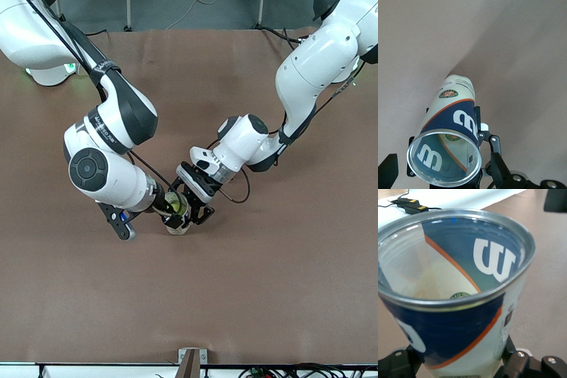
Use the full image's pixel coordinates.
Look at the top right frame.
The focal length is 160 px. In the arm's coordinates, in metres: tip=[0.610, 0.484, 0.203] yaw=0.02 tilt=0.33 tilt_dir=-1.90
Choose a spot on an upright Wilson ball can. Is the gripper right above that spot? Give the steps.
Upright Wilson ball can: pixel (446, 150)
Where the gripper would land: (459, 88)
Error right in the picture: about -0.006 m
Error up in the picture: about -0.032 m
Picture right, in the arm's axes = (cos(yaw), sin(yaw)) = (cos(0.02), sin(0.02)) = (1.000, 0.020)
Picture up, in the arm's axes = (-sin(yaw), cos(yaw)) = (-0.020, 1.000)
Move = error right * picture right + error up * picture up = -0.006 * (1.000, 0.020) + (-0.032) * (-0.020, 1.000) = (-0.005, -0.032) m
Target = tip + move = (0.610, 0.484) + (-0.005, -0.032) = (0.605, 0.452) m
Length of the move = sqrt((-0.005)^2 + (-0.032)^2) = 0.032 m
Lined up (within 0.02 m)? 0.032 >= 0.02, so no
